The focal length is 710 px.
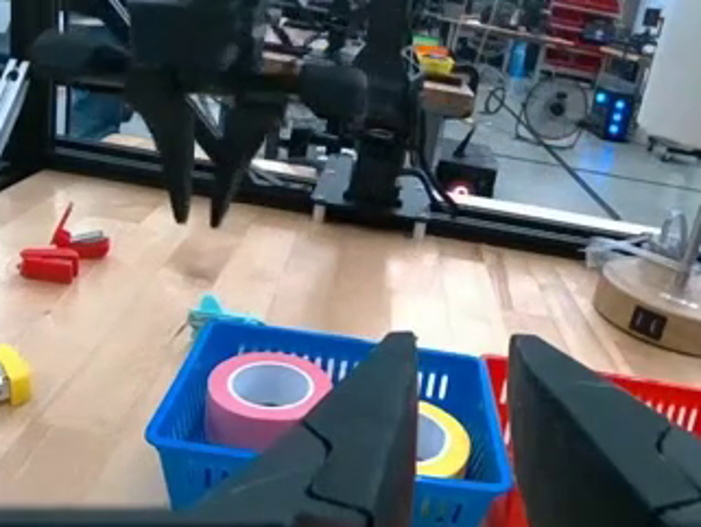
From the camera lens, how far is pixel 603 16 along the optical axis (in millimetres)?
4084

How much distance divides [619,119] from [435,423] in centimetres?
435.0

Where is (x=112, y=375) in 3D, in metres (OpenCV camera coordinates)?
(-0.138, 0.065, 0.428)

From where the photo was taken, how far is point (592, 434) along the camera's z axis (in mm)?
72

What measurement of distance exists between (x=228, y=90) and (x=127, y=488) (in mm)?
212

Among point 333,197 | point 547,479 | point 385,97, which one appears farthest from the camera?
point 333,197

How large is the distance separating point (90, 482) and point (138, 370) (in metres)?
0.10

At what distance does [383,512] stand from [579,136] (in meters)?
4.60

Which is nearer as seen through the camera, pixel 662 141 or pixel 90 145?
pixel 662 141

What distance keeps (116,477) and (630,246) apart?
58.4cm

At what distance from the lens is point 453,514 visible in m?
0.30

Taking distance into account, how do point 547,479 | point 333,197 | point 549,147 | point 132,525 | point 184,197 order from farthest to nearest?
point 549,147
point 333,197
point 184,197
point 547,479
point 132,525

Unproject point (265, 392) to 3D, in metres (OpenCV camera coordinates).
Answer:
(-0.042, 0.064, 0.359)

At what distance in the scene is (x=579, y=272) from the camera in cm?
72.4

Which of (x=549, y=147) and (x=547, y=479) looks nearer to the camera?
(x=547, y=479)

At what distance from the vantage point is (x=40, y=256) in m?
0.52

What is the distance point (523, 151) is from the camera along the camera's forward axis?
397.5cm

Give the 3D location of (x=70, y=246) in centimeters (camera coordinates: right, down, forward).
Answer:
(-21.5, -1.4, 56.5)

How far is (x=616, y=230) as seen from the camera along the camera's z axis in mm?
806

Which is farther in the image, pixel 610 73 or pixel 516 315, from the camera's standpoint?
pixel 610 73

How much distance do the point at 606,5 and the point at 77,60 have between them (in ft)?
13.99

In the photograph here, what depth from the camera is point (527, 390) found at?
0.304 feet

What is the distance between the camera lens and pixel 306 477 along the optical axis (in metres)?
0.06
